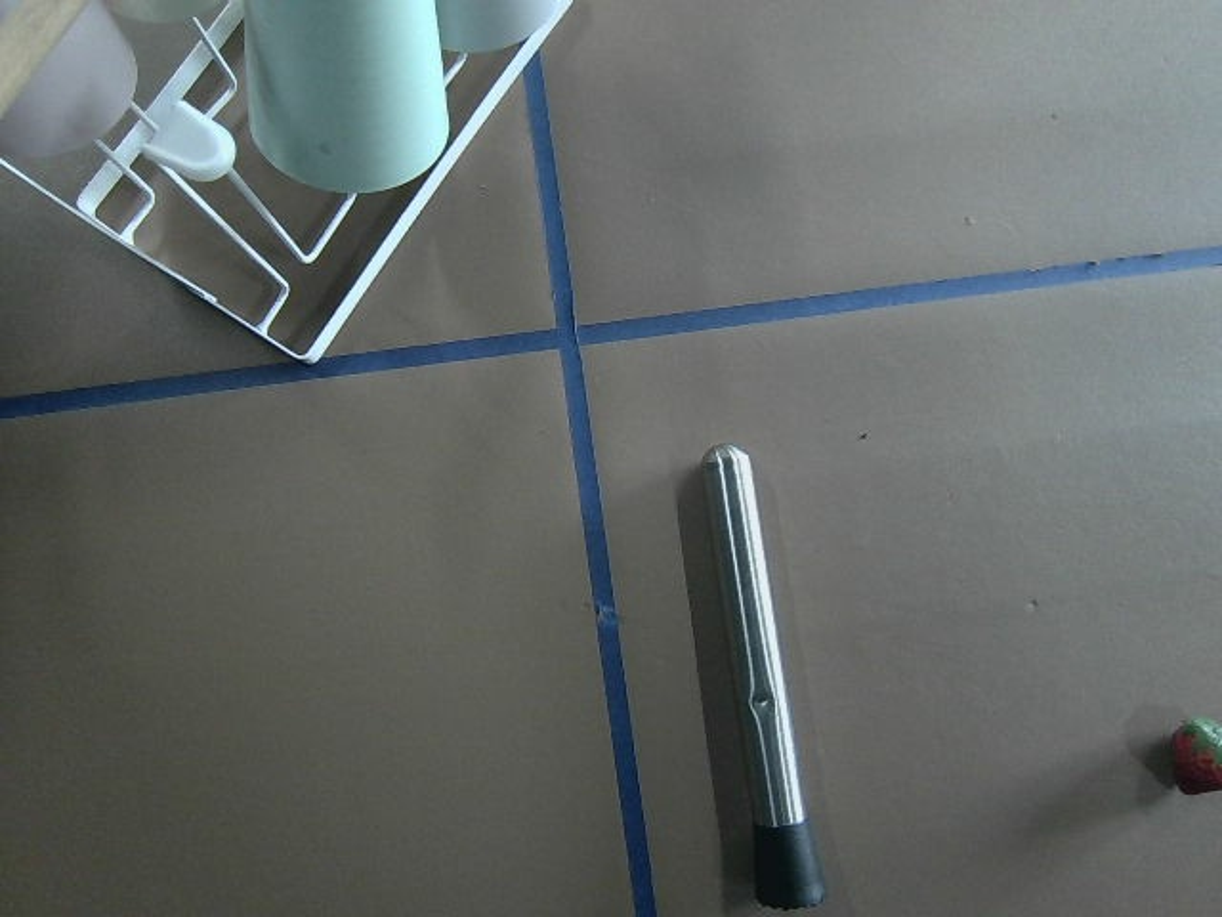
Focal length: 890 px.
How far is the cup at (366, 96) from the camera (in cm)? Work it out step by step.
Actual span ≈ 6.9 cm
Edges: (249, 96), (445, 96)
Apparent span = 445 - 249 = 196 px
Depth = focal length * actual span / apparent span = 890 * 6.9 / 196 = 31.3 cm
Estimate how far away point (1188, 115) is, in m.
0.450
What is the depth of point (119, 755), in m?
0.404
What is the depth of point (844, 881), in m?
0.414
